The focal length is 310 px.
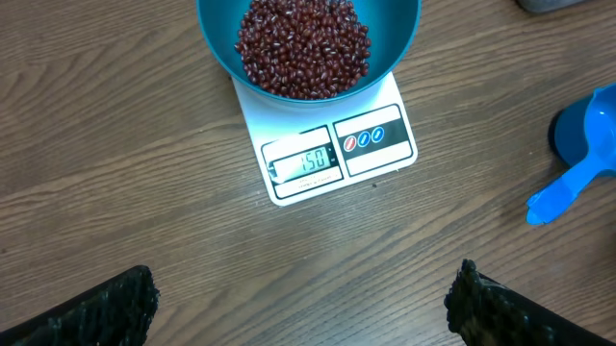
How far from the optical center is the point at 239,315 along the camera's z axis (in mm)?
305

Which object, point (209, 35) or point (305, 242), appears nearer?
point (209, 35)

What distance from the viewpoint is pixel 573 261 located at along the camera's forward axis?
316 mm

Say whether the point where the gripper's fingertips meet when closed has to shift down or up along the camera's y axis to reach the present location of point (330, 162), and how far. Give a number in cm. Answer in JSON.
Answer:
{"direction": "up", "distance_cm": 4.5}

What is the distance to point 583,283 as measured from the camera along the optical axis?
31.4 centimetres

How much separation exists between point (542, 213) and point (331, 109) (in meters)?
0.21

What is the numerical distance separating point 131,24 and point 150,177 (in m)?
0.17

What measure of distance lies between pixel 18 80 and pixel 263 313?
1.149 feet

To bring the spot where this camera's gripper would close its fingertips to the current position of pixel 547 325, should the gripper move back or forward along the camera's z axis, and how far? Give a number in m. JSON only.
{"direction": "back", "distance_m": 0.033}

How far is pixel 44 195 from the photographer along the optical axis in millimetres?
312

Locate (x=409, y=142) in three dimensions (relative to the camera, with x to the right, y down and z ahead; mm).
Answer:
(99, -31, 307)

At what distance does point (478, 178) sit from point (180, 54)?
339 millimetres

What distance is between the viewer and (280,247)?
312 millimetres

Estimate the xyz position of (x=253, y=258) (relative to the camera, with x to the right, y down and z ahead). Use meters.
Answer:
(-0.055, 0.083, 0.310)

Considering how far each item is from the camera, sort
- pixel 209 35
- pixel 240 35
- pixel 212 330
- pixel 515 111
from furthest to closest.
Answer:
1. pixel 515 111
2. pixel 212 330
3. pixel 240 35
4. pixel 209 35

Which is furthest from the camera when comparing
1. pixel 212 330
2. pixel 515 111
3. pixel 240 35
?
pixel 515 111

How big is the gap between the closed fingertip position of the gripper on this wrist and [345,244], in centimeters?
22.4

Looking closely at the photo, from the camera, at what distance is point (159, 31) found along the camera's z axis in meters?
0.33

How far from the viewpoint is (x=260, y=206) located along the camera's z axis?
315 mm

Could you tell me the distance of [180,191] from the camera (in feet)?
1.03

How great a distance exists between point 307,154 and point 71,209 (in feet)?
0.80

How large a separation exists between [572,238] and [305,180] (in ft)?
0.92

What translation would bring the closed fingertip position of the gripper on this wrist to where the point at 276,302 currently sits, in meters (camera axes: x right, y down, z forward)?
(-0.031, 0.092, 0.211)

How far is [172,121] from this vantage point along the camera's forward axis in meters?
0.32

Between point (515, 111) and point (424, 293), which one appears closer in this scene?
point (424, 293)

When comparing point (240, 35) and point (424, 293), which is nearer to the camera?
point (240, 35)

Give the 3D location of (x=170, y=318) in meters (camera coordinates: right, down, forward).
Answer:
(-0.135, 0.141, 0.303)
